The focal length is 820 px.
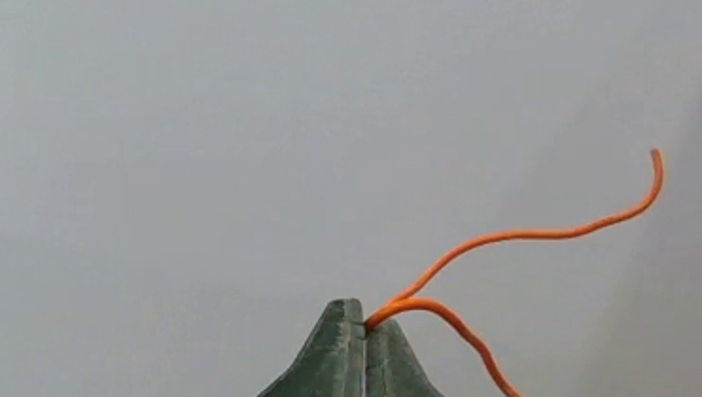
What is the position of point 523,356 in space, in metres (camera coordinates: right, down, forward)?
(0.171, 0.157, 0.801)

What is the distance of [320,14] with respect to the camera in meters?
0.731

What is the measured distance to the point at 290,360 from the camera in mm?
741

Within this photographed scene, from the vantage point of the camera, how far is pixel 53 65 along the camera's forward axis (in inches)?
26.66

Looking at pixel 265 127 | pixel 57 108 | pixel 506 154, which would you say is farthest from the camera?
pixel 506 154

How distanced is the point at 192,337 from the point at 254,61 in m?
0.247

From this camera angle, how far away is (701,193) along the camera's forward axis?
2.761 feet

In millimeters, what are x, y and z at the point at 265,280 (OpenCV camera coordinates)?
(-76, 74, 732)

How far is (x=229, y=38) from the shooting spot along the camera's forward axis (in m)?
0.712

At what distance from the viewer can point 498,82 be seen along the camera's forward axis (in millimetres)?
778

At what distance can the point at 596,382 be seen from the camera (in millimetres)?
823

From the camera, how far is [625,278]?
825 mm

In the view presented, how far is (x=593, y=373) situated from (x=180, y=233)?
0.436 metres

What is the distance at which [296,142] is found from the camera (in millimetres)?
731

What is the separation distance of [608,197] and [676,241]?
9.4 centimetres

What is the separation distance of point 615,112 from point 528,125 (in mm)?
96

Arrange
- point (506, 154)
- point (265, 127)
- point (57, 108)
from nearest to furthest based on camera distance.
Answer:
point (57, 108) → point (265, 127) → point (506, 154)

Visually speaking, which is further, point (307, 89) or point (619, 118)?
point (619, 118)

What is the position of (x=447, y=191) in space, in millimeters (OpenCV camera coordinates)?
(91, -6, 772)

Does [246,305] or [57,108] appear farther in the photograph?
[246,305]

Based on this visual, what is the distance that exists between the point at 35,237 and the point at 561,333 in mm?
500

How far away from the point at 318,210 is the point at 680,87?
1.295ft

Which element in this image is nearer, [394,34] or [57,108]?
[57,108]
